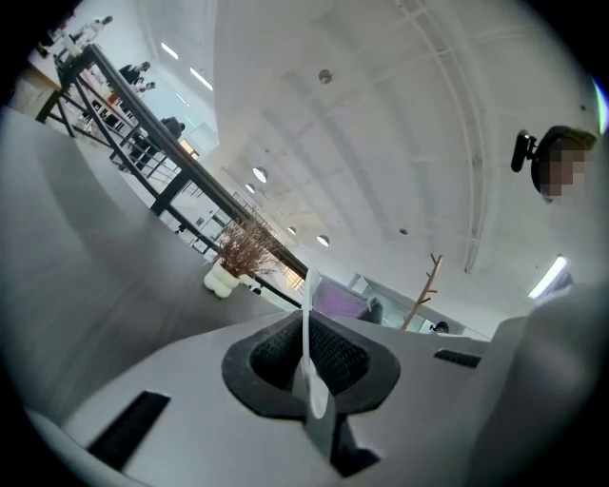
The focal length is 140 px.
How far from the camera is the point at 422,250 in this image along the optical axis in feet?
11.471

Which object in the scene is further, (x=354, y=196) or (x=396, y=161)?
(x=354, y=196)

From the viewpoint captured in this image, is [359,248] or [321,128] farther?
[359,248]

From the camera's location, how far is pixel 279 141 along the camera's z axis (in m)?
4.113

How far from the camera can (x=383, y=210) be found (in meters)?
3.619

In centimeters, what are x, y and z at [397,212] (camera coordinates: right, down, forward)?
(238.6, -71.7, 330.6)

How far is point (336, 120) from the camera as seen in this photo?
244.7 centimetres

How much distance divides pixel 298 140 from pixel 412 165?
3037 mm

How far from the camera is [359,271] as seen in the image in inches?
187.26

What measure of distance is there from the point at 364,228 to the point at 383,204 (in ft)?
5.127

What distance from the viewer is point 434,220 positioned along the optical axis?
255.3cm

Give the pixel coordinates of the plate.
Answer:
(307,313)

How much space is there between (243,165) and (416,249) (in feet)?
24.548

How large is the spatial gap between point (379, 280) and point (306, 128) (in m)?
4.755

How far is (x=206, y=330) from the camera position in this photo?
23.8 centimetres

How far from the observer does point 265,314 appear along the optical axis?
54.0 centimetres

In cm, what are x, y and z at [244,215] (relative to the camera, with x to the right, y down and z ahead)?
(-28.8, -11.9, 65.1)

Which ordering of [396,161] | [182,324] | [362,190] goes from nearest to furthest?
[182,324]
[396,161]
[362,190]
